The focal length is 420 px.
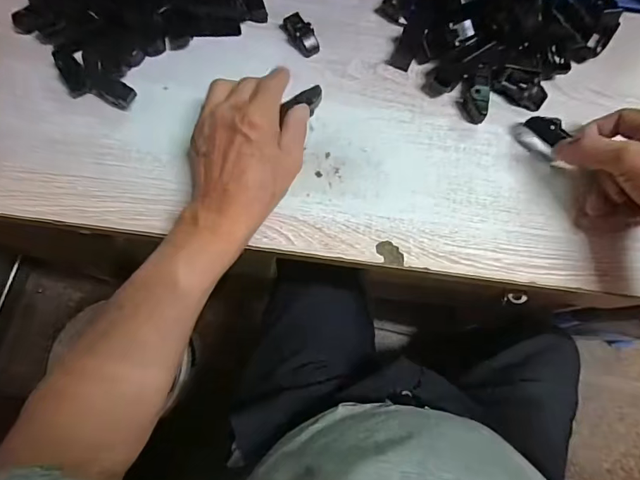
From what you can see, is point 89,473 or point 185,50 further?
point 185,50

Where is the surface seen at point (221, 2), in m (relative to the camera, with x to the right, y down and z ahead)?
(-0.099, -0.241, 0.427)

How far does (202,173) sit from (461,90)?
0.258 m

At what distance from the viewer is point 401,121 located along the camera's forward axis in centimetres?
40.5

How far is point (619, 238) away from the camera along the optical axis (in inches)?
14.79

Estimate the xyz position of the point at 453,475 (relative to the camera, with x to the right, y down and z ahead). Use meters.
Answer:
(0.096, 0.168, 0.306)

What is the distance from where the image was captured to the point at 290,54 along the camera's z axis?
1.394ft

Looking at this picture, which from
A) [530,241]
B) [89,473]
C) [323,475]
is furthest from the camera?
[530,241]

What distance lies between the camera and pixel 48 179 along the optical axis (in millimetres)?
387

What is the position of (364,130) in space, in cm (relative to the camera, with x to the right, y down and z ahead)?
(4.3, -10.4, 40.2)

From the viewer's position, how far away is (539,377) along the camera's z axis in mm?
574

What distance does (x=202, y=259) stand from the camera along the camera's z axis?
12.66 inches

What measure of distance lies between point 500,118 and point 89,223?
0.393 meters

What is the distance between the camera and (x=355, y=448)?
344 millimetres

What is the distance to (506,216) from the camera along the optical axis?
15.09 inches

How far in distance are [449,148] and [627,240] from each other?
17.5 cm

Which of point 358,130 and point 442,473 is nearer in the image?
point 442,473

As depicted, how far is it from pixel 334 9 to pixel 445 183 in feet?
0.715

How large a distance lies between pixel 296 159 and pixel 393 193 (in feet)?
0.313

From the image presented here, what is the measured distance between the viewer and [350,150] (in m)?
0.398

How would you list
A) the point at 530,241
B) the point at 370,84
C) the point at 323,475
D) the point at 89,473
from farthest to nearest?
1. the point at 370,84
2. the point at 530,241
3. the point at 323,475
4. the point at 89,473

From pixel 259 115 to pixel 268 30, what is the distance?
0.155 m

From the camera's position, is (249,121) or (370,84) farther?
(370,84)
